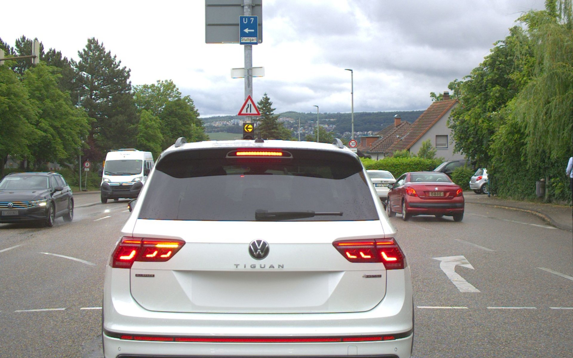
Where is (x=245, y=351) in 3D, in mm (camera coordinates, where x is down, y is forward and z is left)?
(908, 5297, 201)

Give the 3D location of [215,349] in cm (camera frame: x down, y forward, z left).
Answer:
(89, 526, 36)

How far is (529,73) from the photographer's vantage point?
135 feet

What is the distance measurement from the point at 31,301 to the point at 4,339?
8.70 ft

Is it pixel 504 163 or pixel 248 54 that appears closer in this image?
pixel 248 54

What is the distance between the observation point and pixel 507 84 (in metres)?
47.7

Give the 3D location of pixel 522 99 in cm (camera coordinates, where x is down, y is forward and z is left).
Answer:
(-297, 4024, -938)

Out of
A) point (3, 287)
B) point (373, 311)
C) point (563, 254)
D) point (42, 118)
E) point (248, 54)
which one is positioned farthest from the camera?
point (42, 118)

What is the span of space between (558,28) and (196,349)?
102 ft

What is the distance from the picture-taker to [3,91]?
207 ft

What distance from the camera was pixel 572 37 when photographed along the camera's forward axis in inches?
1320

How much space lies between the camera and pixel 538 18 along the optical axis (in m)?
34.3

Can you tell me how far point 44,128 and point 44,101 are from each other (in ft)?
16.2

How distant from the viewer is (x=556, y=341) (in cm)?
910

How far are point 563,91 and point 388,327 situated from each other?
29.3 meters

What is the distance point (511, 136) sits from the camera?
42667mm

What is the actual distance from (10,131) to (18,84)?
149 inches

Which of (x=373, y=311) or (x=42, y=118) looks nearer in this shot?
(x=373, y=311)

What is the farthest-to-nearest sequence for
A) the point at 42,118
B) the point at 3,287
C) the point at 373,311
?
the point at 42,118
the point at 3,287
the point at 373,311

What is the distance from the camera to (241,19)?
35.7 metres

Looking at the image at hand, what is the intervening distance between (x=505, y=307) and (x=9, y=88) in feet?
180

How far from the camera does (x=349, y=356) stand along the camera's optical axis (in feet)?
17.6

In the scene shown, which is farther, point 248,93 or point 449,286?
point 248,93
